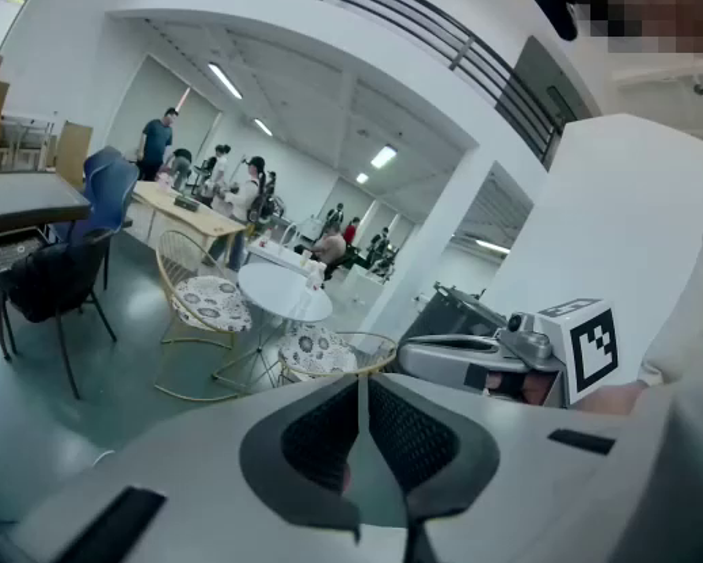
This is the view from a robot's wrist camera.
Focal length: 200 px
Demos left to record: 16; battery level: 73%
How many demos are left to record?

There are 16 demos left to record.

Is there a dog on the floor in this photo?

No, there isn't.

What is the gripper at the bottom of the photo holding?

Nothing, it looks empty.

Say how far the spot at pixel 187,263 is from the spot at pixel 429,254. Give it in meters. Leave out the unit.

2.39

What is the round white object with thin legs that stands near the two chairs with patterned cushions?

It is a small round table.

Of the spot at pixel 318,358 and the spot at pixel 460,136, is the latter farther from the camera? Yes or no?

yes

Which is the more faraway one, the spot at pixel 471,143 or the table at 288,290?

spot at pixel 471,143

